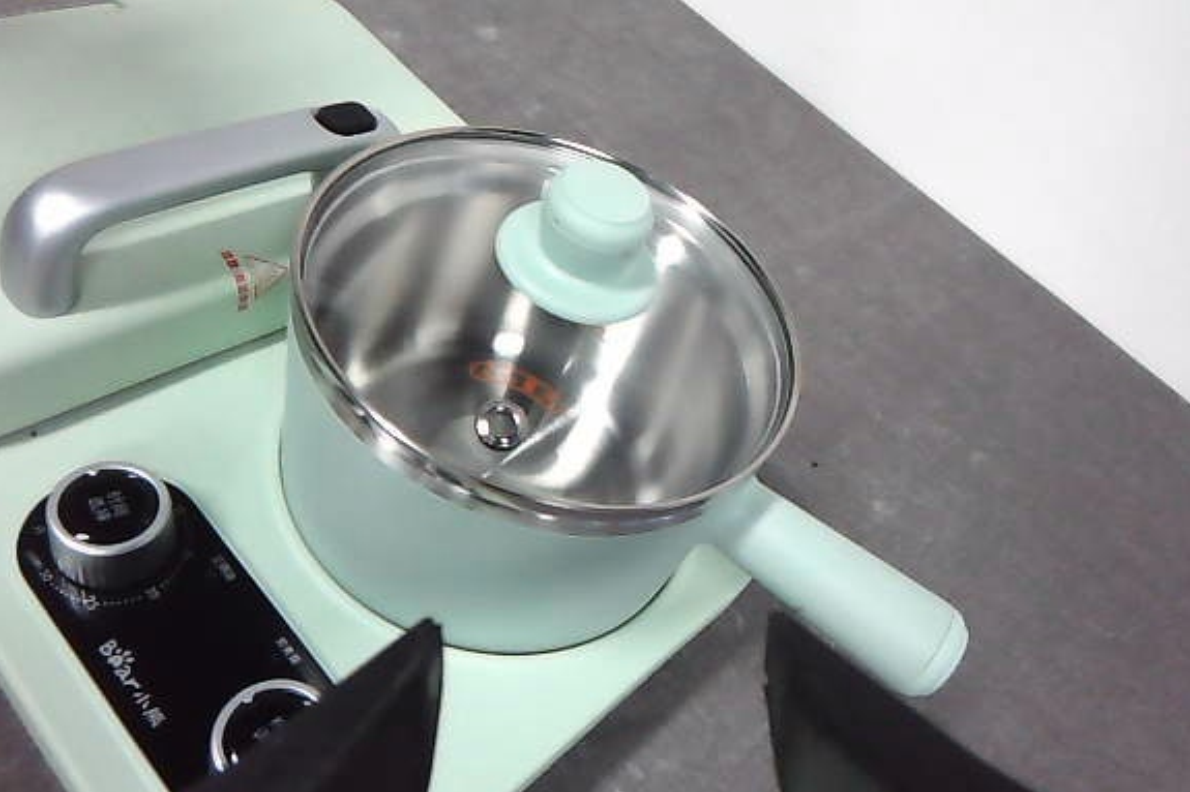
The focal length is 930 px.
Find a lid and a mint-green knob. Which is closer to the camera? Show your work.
Lid: at (555, 385), depth: about 31.8 cm
Mint-green knob: at (574, 251), depth: about 26.0 cm
Compare the depths: 26.0 < 31.8
Answer: mint-green knob
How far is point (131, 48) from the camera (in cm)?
38.6
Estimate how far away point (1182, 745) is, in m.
0.451
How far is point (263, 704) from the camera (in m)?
0.256
